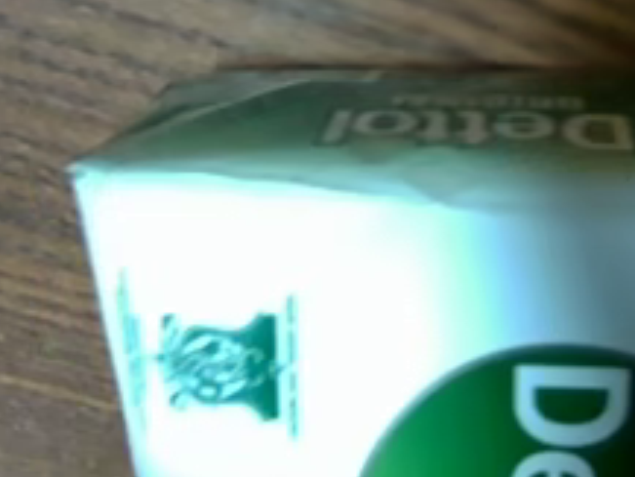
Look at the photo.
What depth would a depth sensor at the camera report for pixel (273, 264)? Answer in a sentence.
Measured from the camera, pixel (273, 264) is 2.5 in away.
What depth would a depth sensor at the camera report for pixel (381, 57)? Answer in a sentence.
Measured from the camera, pixel (381, 57) is 3.4 in away.
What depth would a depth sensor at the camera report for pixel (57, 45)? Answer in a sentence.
Measured from the camera, pixel (57, 45) is 3.6 in away.
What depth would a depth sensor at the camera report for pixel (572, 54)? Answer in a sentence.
Measured from the camera, pixel (572, 54) is 3.2 in away.
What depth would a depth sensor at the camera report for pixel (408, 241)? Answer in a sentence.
Measured from the camera, pixel (408, 241) is 2.4 in away.
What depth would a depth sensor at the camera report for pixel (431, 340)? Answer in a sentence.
Measured from the camera, pixel (431, 340) is 2.5 in away.
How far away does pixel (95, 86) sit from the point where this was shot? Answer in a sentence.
In camera coordinates, pixel (95, 86) has a depth of 3.6 in.
